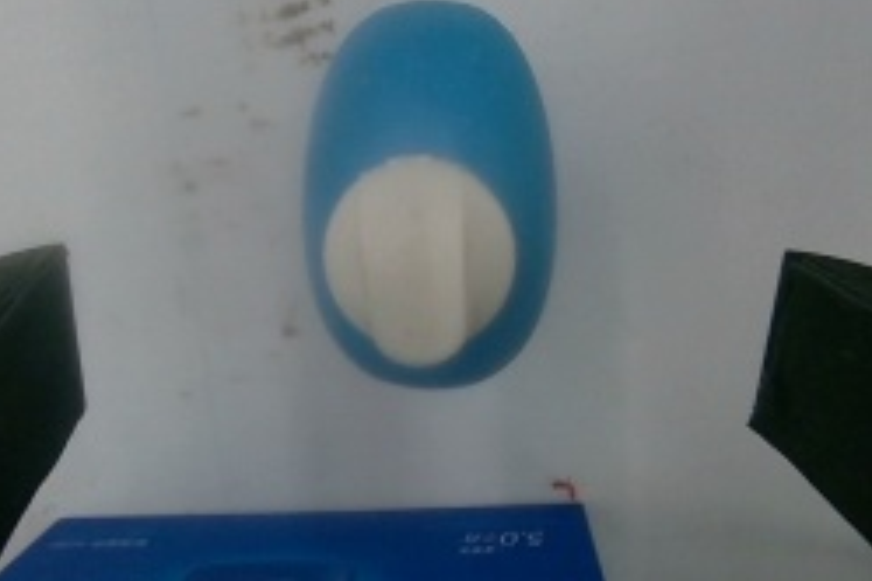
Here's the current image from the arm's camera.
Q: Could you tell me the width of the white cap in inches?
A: 1.3 in.
